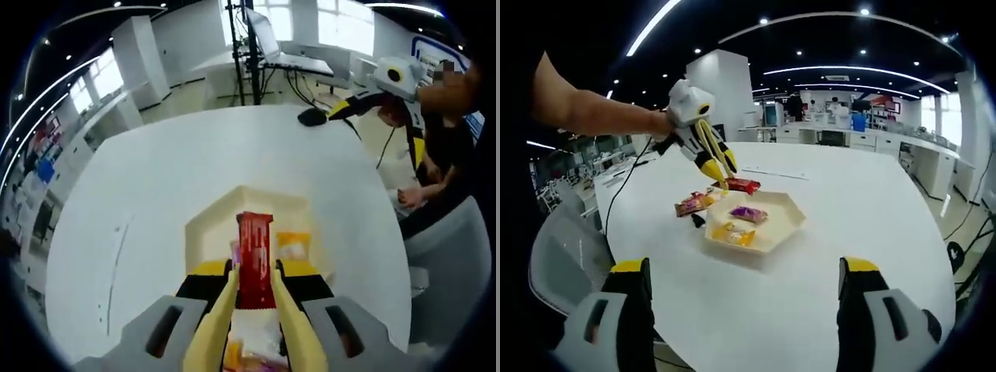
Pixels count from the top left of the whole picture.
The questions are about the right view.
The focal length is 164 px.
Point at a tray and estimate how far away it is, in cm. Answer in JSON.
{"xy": [783, 224], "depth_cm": 33.4}
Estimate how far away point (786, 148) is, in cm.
98.7
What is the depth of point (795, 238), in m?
0.298
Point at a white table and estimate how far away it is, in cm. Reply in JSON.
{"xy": [825, 255], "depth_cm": 24.2}
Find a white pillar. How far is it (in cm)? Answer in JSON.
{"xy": [724, 97], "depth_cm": 278.7}
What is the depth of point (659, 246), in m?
0.308
